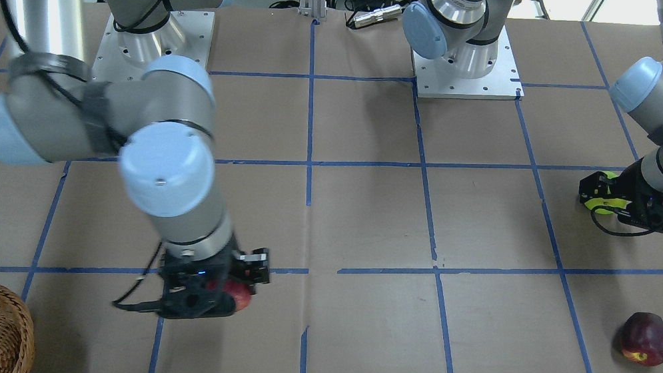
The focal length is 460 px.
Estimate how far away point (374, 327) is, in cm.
80.7
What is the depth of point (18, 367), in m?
0.68
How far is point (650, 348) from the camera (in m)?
0.75
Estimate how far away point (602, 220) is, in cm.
92.4
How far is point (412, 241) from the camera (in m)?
0.90
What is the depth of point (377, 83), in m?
1.09
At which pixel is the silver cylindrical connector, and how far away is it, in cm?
(388, 13), 118.6 cm
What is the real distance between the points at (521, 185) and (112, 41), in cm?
98.7
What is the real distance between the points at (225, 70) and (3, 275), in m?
0.61
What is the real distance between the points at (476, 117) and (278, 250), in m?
0.54
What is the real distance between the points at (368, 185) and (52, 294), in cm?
60.5
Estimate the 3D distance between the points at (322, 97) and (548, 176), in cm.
52.2
